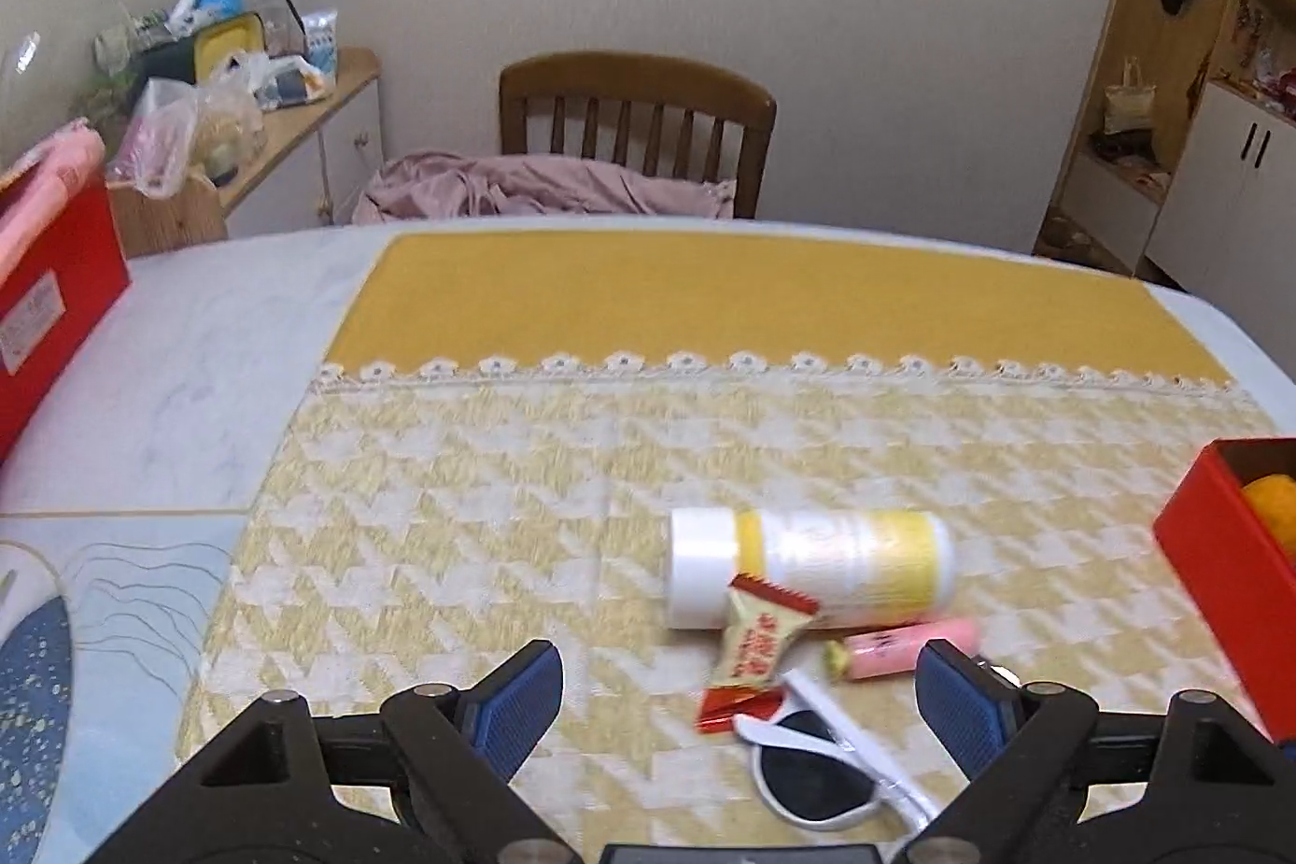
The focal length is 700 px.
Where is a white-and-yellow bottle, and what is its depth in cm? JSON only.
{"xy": [810, 560], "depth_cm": 24.7}
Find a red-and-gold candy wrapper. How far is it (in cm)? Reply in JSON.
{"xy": [759, 654], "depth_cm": 23.4}
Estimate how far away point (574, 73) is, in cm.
93.1
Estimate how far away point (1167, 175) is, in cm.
230.1
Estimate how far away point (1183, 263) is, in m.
2.176
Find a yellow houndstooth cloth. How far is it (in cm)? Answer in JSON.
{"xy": [449, 516], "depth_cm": 28.9}
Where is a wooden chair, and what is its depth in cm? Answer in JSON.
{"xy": [641, 80], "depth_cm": 93.3}
